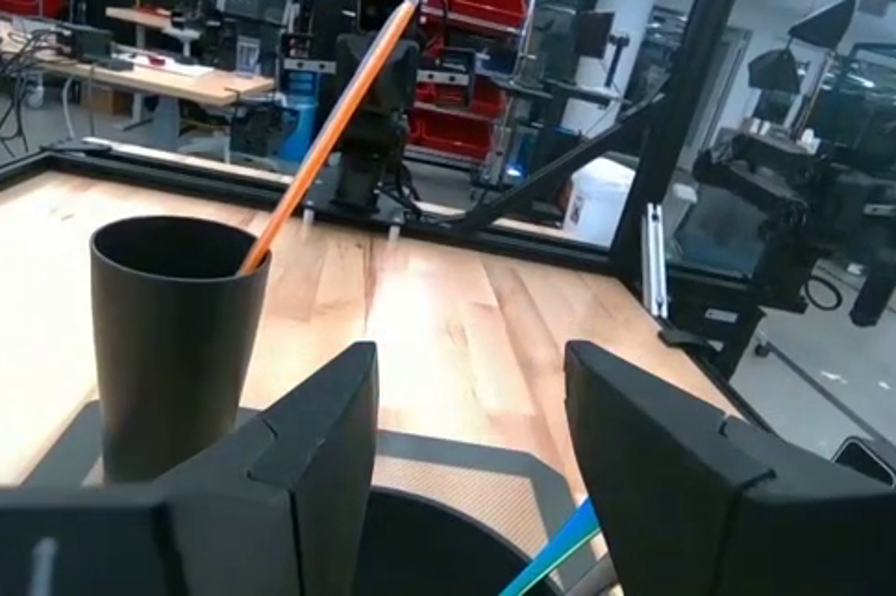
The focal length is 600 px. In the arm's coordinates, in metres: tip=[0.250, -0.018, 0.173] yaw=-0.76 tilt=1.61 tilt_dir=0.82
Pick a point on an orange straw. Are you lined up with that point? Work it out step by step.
Orange straw: at (382, 49)
Going straight down, the gripper lands: below the picture
Offset right in the picture ≈ -0.043 m
Offset up in the picture ≈ 0.192 m
Picture right, in the arm's axes = (cos(yaw), sin(yaw)) = (cos(-0.76), sin(-0.76)) = (0.725, -0.689)
Picture up, in the arm's axes = (-sin(yaw), cos(yaw)) = (0.689, 0.725)
Move = offset right × picture right + offset up × picture up = -0.043 × (0.725, -0.689) + 0.192 × (0.689, 0.725) = (0.101, 0.169) m
Goal = tip + move = (0.250, -0.018) + (0.101, 0.169) = (0.351, 0.151) m
Distance to move = √(0.101² + 0.169²) = 0.197 m
Lined up (within 0.02 m)? 0.197 ≥ 0.02, so no
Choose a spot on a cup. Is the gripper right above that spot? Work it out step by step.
Cup: at (176, 306)
Going straight down, the gripper lands: below the picture
Offset right in the picture ≈ -0.099 m
Offset up in the picture ≈ 0.129 m
Picture right, in the arm's axes = (cos(yaw), sin(yaw)) = (cos(-0.76), sin(-0.76)) = (0.725, -0.689)
Picture up, in the arm's axes = (-sin(yaw), cos(yaw)) = (0.689, 0.725)
Move = offset right × picture right + offset up × picture up = -0.099 × (0.725, -0.689) + 0.129 × (0.689, 0.725) = (0.017, 0.162) m
Goal = tip + move = (0.250, -0.018) + (0.017, 0.162) = (0.267, 0.144) m
Distance to move = √(0.017² + 0.162²) = 0.163 m
Lined up (within 0.02 m)? 0.163 ≥ 0.02, so no
